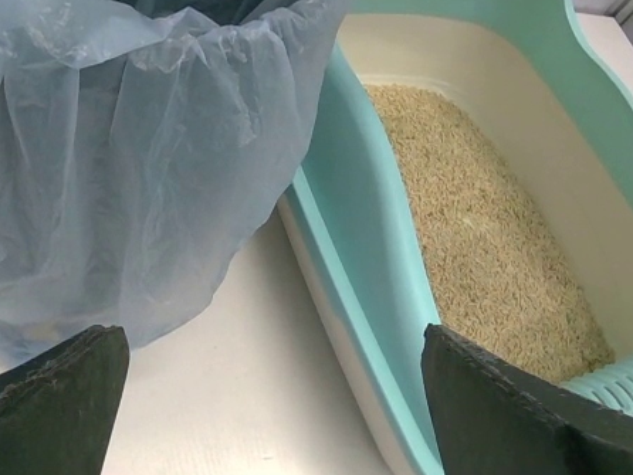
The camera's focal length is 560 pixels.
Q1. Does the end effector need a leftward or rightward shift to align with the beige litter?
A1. right

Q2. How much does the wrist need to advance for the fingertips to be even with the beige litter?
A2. 23.6 centimeters

